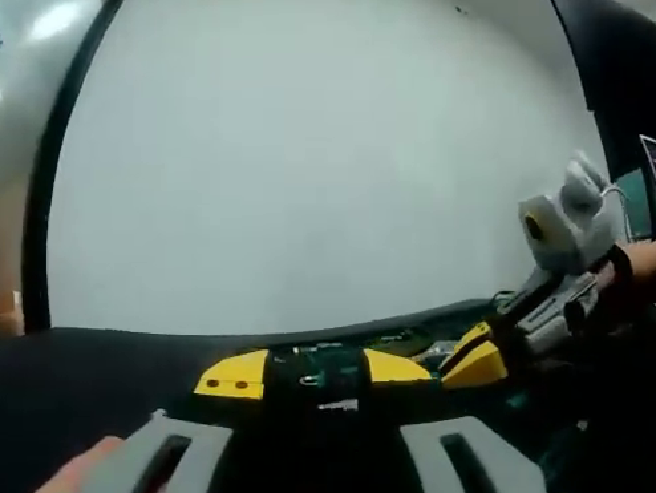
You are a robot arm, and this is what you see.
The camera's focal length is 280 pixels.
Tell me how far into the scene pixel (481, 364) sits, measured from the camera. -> 159 mm.
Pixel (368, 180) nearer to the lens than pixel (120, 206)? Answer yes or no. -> No.
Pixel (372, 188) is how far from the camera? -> 716 mm.
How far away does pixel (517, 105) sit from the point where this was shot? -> 1098 mm.
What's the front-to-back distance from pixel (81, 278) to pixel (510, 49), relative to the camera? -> 790 mm.
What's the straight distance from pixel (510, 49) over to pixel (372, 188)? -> 1700 mm.
